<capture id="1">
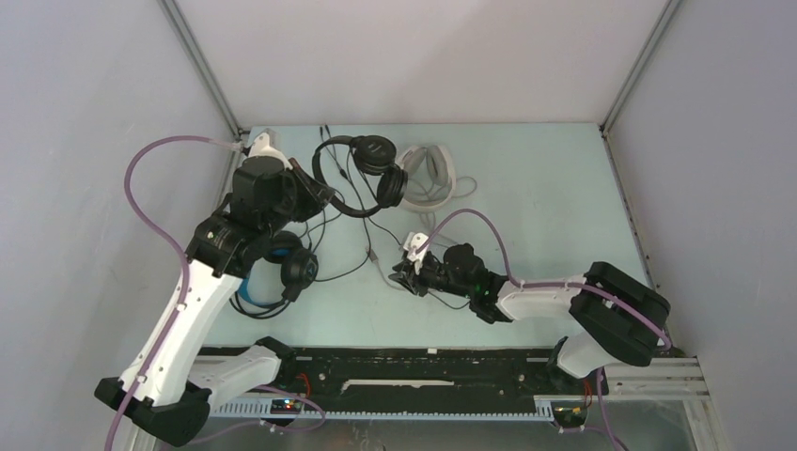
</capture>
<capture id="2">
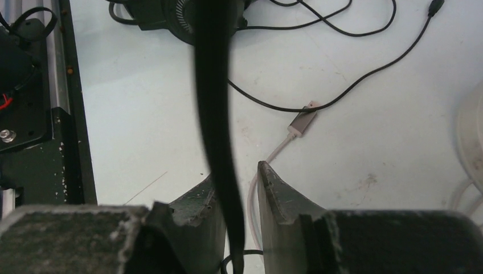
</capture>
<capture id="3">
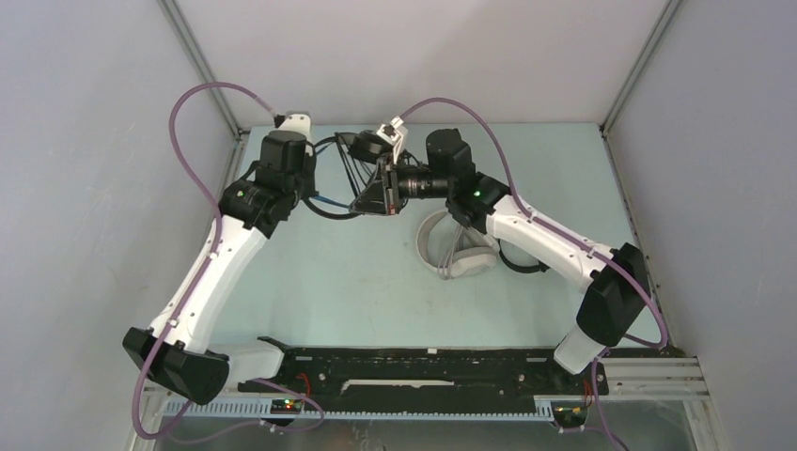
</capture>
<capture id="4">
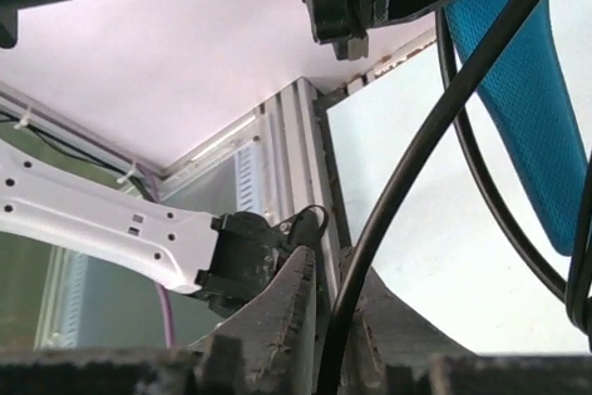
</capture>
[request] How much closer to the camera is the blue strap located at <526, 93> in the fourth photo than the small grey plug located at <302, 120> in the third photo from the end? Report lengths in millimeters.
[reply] 83 mm
